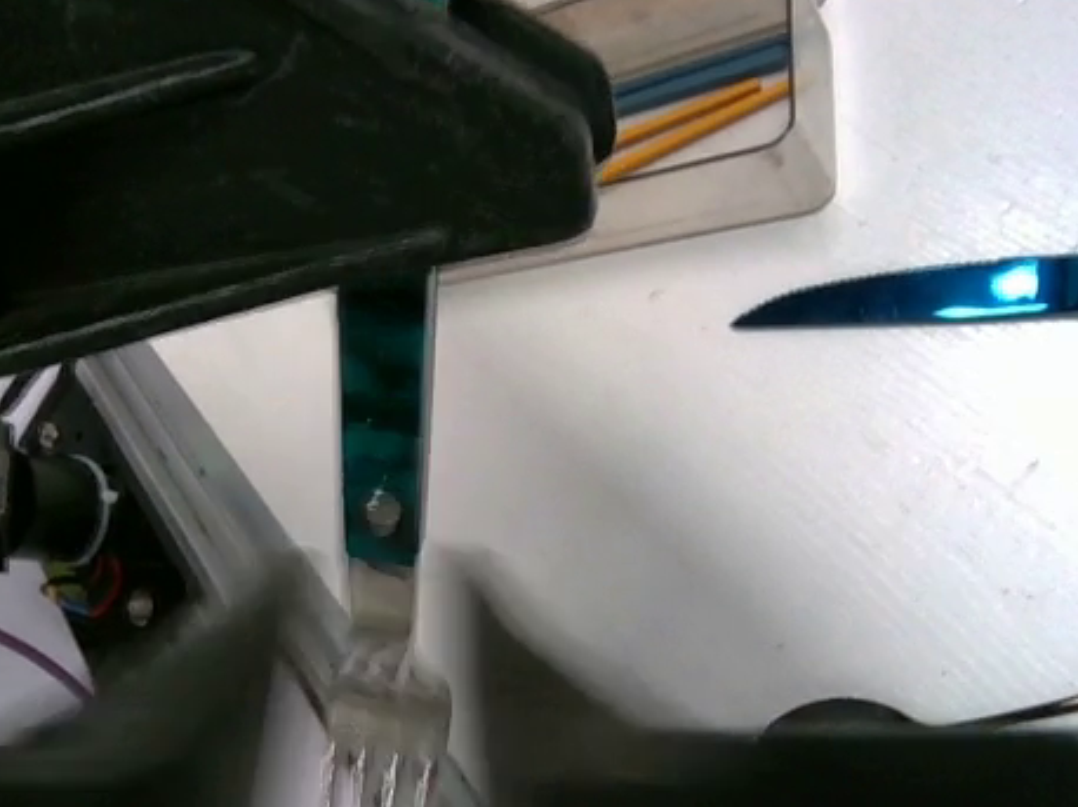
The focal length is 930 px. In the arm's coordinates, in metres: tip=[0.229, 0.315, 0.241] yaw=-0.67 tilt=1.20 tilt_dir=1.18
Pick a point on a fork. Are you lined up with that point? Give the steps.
Fork: at (384, 408)
Where the gripper would land, going straight down: (767, 630)
Error right in the picture ~ 0.025 m (as if seen from straight overhead; perspective puts the point's pixel left of the landing spot)
Error up in the picture ~ 0.016 m
Picture right, in the arm's axes = (cos(yaw), sin(yaw)) = (cos(-0.67), sin(-0.67)) = (0.784, -0.621)
Picture up, in the arm's axes = (-sin(yaw), cos(yaw)) = (0.621, 0.784)
Move = error right * picture right + error up * picture up = 0.025 * (0.784, -0.621) + 0.016 * (0.621, 0.784) = (0.030, -0.003) m
Goal = tip + move = (0.229, 0.315) + (0.030, -0.003) = (0.259, 0.312) m
Length of the move = sqrt(0.030**2 + (-0.003)**2) = 0.030 m
Lined up (within 0.02 m)? 0.030 >= 0.02, so no
